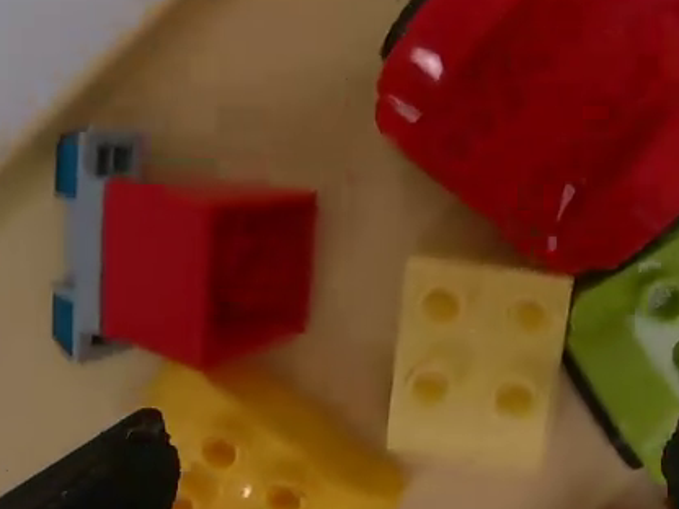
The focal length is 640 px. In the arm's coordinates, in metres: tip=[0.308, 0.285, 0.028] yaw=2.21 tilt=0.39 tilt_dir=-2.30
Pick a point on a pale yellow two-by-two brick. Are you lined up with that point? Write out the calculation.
Pale yellow two-by-two brick: at (479, 361)
Going straight down, the gripper lands at: (431, 375)
Gap right in the picture ≈ 0.010 m
Gap up in the picture ≈ 0.003 m
Picture right, in the arm's axes = (cos(yaw), sin(yaw)) = (cos(2.21), sin(2.21)) = (-0.597, 0.803)
Picture up, in the arm's axes = (-sin(yaw), cos(yaw)) = (-0.803, -0.597)
Move = gap right · picture right + gap up · picture up = 0.010 · (-0.597, 0.803) + 0.003 · (-0.803, -0.597) = (-0.008, 0.006) m
Goal = tip + move = (0.308, 0.285) + (-0.008, 0.006) = (0.300, 0.291) m
Length of the move = √((-0.008)² + 0.006²) = 0.010 m
Lined up (within 0.02 m)? 0.010 < 0.02, so yes
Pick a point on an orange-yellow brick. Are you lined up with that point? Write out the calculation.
Orange-yellow brick: at (275, 478)
Going straight down, the gripper lands at: (431, 375)
Gap right in the picture ≈ -0.034 m
Gap up in the picture ≈ -0.024 m
Picture right, in the arm's axes = (cos(yaw), sin(yaw)) = (cos(2.21), sin(2.21)) = (-0.597, 0.803)
Picture up, in the arm's axes = (-sin(yaw), cos(yaw)) = (-0.803, -0.597)
Move = gap right · picture right + gap up · picture up = -0.034 · (-0.597, 0.803) + (-0.024) · (-0.803, -0.597) = (0.040, -0.013) m
Goal = tip + move = (0.308, 0.285) + (0.040, -0.013) = (0.348, 0.272) m
Length of the move = √(0.040² + (-0.013)²) = 0.042 m
Lined up (within 0.02 m)? 0.042 ≥ 0.02, so no
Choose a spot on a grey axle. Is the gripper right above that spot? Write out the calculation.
Grey axle: at (88, 247)
Going straight down, the gripper lands at: (431, 375)
Gap right in the picture ≈ -0.073 m
Gap up in the picture ≈ 0.026 m
Picture right, in the arm's axes = (cos(yaw), sin(yaw)) = (cos(2.21), sin(2.21)) = (-0.597, 0.803)
Picture up, in the arm's axes = (-sin(yaw), cos(yaw)) = (-0.803, -0.597)
Move = gap right · picture right + gap up · picture up = -0.073 · (-0.597, 0.803) + 0.026 · (-0.803, -0.597) = (0.023, -0.074) m
Goal = tip + move = (0.308, 0.285) + (0.023, -0.074) = (0.331, 0.211) m
Length of the move = √(0.023² + (-0.074)²) = 0.077 m
Lined up (within 0.02 m)? 0.077 ≥ 0.02, so no
